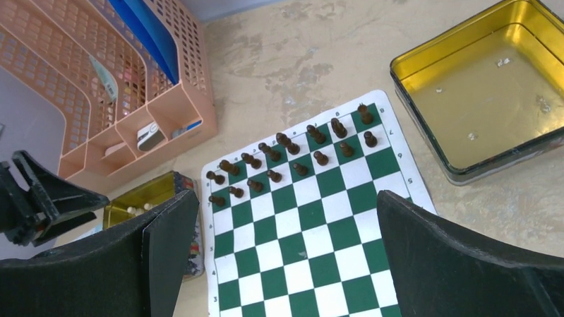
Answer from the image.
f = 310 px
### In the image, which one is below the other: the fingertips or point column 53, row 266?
Point column 53, row 266.

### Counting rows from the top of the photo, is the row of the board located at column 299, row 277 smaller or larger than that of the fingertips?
Larger.

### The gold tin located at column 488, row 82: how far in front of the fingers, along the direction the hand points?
23.3 centimetres.

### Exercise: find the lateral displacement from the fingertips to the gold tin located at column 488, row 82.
Right 24.8 centimetres.

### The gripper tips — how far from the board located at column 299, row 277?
28.1 centimetres.

